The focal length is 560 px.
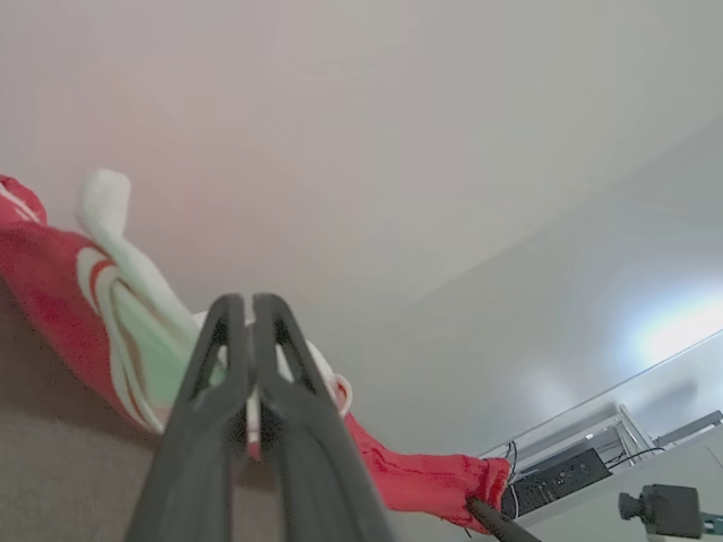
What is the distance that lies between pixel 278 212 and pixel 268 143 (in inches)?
3.21

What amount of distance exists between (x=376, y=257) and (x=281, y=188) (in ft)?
0.53

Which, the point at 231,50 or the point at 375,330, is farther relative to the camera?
the point at 375,330

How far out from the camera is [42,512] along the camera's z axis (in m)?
0.19

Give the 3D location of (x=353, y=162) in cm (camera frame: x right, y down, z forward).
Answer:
(-0.8, -10.0, 51.3)

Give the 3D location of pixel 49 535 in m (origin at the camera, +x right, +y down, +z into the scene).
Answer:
(-0.112, 0.097, 0.191)

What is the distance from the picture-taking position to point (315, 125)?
46.6cm

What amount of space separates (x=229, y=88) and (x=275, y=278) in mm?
235

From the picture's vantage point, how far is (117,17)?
13.16 inches

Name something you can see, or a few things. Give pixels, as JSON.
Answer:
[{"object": "garment", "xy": [39, 289]}]

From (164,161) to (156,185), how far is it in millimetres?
25

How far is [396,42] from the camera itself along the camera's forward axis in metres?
0.44

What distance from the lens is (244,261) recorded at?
0.56 meters

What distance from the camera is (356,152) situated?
50.7 cm

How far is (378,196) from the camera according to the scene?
1.837ft

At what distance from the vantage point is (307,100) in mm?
444
